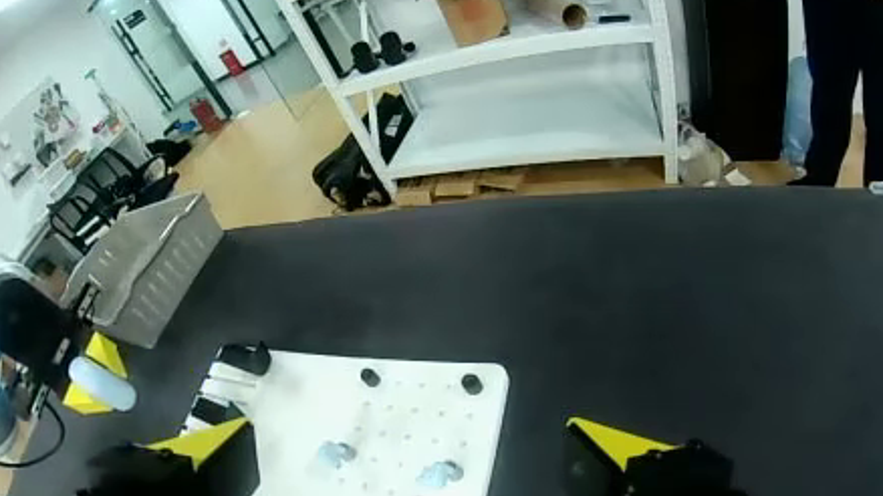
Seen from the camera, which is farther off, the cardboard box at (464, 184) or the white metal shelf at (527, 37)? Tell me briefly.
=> The cardboard box, by depth.
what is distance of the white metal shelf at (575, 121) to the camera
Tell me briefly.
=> The white metal shelf at (575, 121) sits about 148.0 centimetres away.
